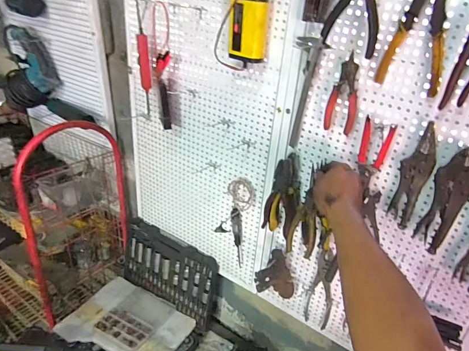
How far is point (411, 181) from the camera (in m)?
0.604
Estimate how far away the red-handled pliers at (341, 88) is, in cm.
62.6
